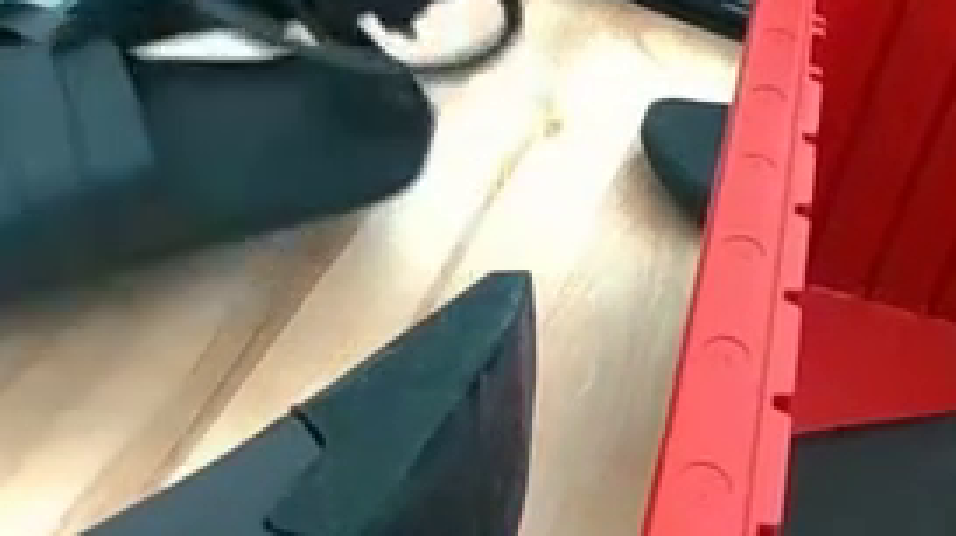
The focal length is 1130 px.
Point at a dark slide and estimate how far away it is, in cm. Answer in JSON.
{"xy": [82, 162], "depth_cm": 39.9}
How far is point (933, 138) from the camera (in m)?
0.49
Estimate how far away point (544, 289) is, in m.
0.51
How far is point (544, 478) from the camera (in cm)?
43.2
